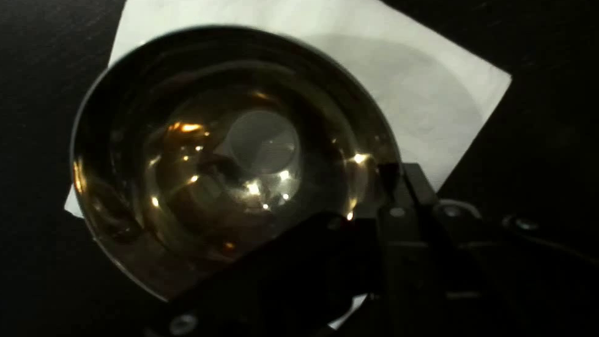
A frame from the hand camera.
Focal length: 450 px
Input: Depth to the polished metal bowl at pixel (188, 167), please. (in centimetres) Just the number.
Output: 20.3
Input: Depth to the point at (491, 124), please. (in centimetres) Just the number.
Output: 20.6
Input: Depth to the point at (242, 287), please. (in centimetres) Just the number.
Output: 9.7
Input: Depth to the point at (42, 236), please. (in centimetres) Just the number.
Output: 25.7
